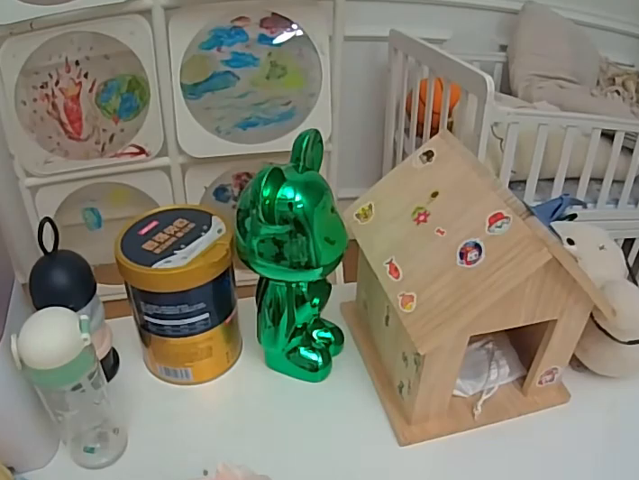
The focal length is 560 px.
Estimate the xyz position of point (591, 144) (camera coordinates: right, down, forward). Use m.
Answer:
(0.708, -0.275, 1.327)

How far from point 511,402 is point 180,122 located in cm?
127.4

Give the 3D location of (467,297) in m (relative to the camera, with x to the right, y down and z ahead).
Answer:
(0.130, 0.048, 0.476)

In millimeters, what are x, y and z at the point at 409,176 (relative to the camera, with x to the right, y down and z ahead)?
(101, -74, 625)

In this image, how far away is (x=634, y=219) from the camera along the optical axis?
1.509 m

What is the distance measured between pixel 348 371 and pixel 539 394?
235 millimetres

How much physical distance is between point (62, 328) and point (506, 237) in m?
0.405

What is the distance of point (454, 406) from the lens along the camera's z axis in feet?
1.926

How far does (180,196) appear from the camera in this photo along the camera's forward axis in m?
1.706

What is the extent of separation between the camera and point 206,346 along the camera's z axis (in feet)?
1.994

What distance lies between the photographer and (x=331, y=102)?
1.637 meters

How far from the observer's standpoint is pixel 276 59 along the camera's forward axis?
5.161ft

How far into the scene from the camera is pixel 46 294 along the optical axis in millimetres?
542

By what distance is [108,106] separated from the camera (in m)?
1.499

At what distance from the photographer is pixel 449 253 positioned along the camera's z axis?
0.524m
